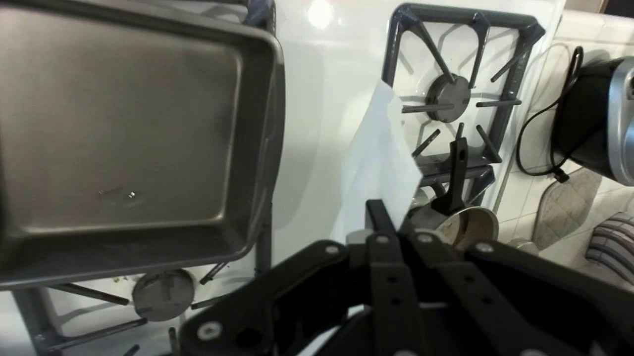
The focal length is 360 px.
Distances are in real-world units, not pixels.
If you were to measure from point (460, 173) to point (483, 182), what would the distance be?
174 mm

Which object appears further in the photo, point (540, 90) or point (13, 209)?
point (540, 90)

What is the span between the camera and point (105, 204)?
0.325 metres

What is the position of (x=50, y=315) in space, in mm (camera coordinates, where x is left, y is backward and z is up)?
(275, -372, -139)

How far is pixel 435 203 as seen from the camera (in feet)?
1.711

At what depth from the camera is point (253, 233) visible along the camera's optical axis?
0.361 metres

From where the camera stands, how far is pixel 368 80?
441 millimetres

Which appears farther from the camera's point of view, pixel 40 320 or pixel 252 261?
pixel 252 261

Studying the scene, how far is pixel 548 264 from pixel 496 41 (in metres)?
0.509

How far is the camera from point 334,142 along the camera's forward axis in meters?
0.458

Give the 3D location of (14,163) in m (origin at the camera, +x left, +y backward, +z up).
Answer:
(0.234, -0.280, 0.013)

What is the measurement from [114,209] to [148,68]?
5.21 inches

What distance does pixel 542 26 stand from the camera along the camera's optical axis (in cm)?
53.8

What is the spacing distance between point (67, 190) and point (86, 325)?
0.600 feet

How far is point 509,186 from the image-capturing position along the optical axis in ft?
2.228

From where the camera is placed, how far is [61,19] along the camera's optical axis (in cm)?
25.6

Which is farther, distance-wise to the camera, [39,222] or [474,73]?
[474,73]

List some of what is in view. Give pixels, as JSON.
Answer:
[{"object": "paper towel", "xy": [378, 143]}]
